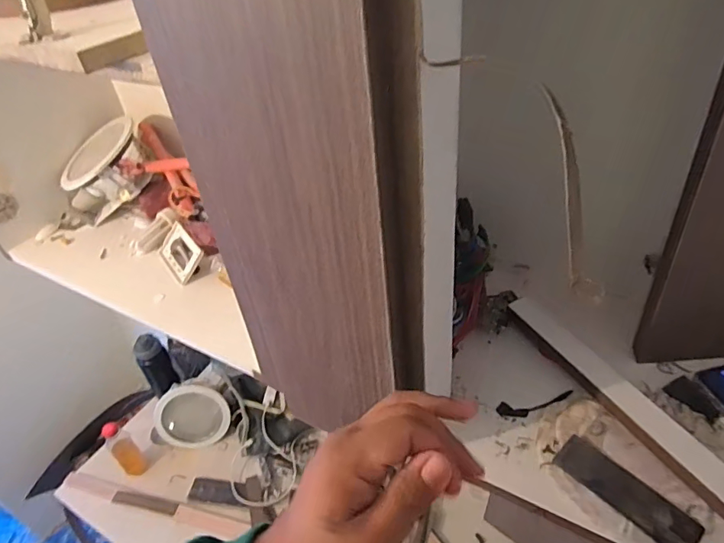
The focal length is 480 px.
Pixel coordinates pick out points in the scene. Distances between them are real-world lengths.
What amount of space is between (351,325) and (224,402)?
958 mm

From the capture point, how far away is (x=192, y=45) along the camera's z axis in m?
0.34

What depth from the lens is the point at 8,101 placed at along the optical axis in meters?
0.82

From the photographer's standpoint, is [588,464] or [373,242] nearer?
[373,242]

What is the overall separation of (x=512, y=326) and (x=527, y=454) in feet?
0.61

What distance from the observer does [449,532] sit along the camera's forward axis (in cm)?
104.5

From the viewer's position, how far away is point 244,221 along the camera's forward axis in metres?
0.42

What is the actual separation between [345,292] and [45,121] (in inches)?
31.76

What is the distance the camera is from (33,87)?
2.753 ft

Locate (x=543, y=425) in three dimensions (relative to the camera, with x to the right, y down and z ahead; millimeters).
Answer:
(206, 175, 545)

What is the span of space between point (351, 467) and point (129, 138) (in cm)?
85.7

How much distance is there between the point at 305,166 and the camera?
0.34 m

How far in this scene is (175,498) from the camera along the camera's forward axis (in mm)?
1167

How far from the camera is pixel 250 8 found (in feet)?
0.94

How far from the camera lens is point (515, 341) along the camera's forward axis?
0.64 metres

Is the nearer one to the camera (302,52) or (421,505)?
(421,505)

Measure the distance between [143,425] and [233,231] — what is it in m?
1.09

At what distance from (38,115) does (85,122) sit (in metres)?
0.09

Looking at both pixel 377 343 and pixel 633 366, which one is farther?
pixel 633 366

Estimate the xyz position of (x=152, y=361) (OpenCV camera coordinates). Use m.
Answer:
(-0.547, 0.234, 1.253)

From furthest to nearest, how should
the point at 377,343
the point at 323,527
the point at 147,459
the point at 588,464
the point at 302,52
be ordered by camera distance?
the point at 147,459
the point at 588,464
the point at 377,343
the point at 302,52
the point at 323,527

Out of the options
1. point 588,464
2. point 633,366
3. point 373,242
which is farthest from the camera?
point 633,366

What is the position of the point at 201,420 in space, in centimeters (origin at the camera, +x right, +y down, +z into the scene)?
(-41.6, 38.6, 124.3)
